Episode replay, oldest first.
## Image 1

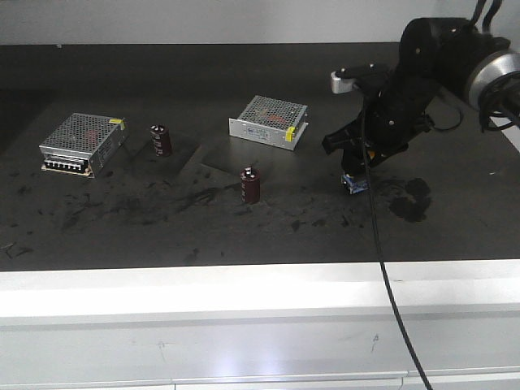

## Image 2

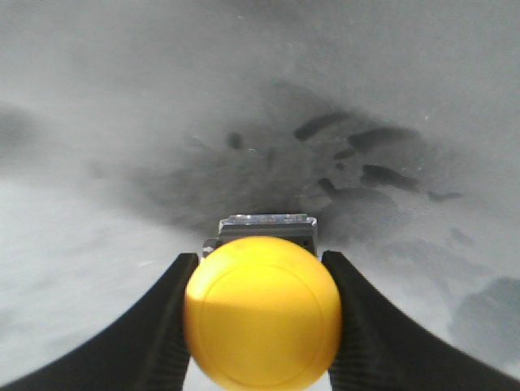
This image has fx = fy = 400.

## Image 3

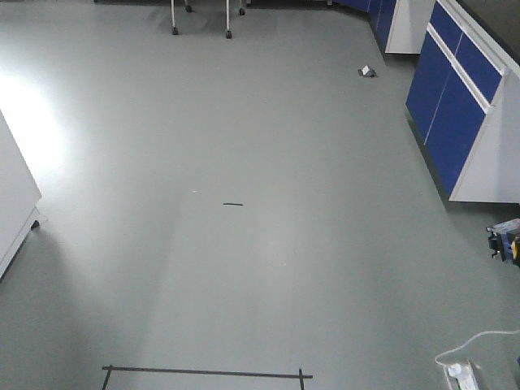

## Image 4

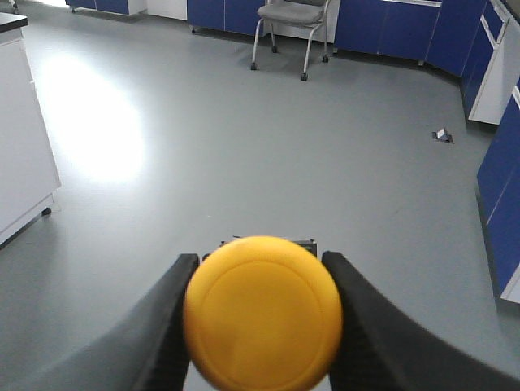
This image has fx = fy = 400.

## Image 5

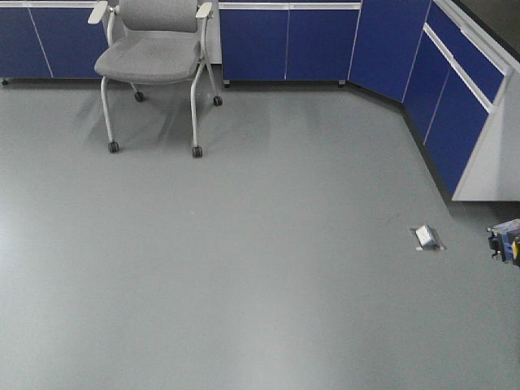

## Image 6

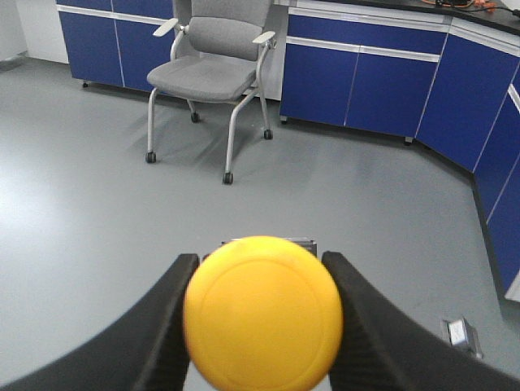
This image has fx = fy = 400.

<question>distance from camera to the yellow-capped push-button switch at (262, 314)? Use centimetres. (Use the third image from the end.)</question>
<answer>Its depth is about 8.6 centimeters.</answer>
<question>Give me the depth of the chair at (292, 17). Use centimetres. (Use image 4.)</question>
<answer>I'd estimate 303.8 centimeters.</answer>
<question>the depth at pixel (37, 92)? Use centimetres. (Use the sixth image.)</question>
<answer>Approximately 273.6 centimeters.</answer>
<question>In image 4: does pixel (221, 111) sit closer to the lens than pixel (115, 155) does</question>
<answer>no</answer>
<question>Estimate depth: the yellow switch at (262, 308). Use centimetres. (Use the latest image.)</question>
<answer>Looks like 8.9 centimeters.</answer>
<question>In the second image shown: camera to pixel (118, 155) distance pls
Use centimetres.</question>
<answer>Close to 18.0 centimeters.</answer>
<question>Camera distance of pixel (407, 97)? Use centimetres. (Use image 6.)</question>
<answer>Looks like 218.7 centimeters.</answer>
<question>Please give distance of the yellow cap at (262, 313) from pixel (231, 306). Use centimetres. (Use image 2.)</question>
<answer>Around 0.7 centimeters.</answer>
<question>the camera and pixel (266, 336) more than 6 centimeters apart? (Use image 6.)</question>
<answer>yes</answer>
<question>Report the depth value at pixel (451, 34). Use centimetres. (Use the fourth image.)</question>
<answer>318.2 centimeters.</answer>
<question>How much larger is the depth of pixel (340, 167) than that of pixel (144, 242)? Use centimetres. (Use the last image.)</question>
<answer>Around 54.7 centimeters, I think.</answer>
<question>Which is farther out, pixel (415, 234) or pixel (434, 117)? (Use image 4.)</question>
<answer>I think pixel (434, 117).</answer>
